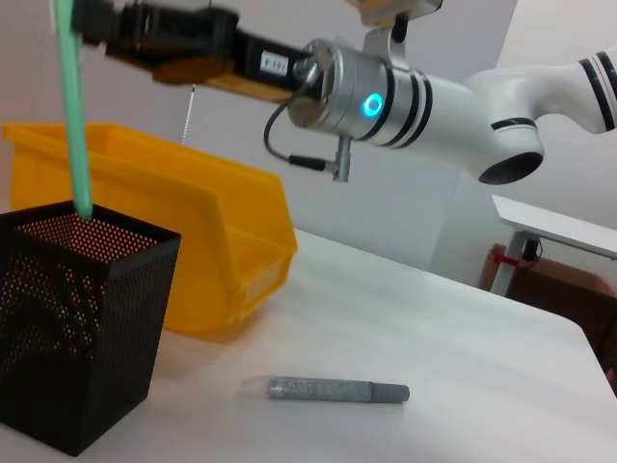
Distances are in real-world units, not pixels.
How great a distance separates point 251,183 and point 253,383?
194mm

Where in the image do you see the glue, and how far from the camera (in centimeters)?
(337, 391), 41.4 centimeters

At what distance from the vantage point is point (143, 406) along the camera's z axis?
0.356 metres

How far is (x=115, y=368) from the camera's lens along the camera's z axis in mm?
312

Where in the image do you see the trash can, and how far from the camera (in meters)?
[146,155], 0.558 meters

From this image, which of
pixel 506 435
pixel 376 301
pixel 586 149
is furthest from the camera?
pixel 586 149

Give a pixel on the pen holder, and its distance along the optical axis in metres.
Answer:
(78, 329), 0.287 metres

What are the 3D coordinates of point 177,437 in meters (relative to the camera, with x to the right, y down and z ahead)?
(-0.071, 0.116, 0.338)

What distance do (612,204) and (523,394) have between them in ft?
7.460

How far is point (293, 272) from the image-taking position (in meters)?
0.657

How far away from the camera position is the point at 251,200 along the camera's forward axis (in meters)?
0.537

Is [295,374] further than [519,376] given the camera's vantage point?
No

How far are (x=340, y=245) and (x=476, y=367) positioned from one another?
1.018 ft

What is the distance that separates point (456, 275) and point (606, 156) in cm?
78.7

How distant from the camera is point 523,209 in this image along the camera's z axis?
2078 millimetres

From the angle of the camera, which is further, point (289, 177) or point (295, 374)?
point (289, 177)

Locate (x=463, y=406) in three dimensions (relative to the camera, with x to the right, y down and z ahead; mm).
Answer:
(125, 134, 458)

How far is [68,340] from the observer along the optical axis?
28.9 centimetres

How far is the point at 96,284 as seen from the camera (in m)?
0.278

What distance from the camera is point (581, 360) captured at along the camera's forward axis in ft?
2.036
